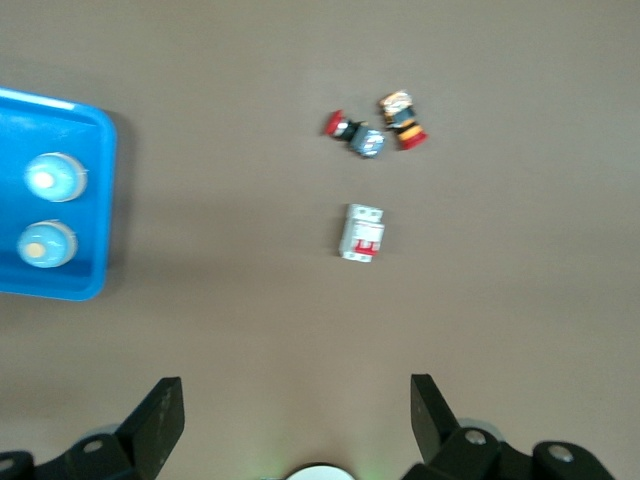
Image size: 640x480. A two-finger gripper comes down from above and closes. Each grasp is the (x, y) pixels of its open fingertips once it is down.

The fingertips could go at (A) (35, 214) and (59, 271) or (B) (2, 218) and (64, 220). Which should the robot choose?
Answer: A

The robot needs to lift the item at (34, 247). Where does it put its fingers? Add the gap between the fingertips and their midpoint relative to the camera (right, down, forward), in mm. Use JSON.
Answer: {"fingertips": [[36, 215], [68, 269]], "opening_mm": 83, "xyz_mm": [-368, 1, 524]}

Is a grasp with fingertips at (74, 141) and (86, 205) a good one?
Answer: No

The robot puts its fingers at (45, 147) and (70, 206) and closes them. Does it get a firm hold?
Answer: Yes

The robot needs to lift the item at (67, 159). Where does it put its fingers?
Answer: [[53, 144], [70, 207]]

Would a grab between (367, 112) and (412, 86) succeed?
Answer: Yes

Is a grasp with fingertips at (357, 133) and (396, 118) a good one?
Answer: No

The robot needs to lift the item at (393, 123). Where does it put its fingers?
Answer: [[382, 132], [417, 111]]

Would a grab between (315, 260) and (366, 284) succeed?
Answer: No

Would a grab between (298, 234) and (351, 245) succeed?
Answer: No

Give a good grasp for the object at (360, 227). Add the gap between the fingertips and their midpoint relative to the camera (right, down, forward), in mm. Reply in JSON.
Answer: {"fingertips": [[341, 225], [382, 239]], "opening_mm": 63, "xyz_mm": [56, -13, 548]}

